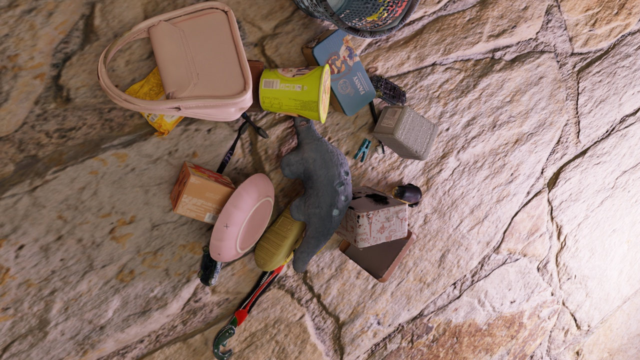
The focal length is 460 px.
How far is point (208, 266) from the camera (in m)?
0.934
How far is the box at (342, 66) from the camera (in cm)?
95.6
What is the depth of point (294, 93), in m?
0.826
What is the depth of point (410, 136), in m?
0.997
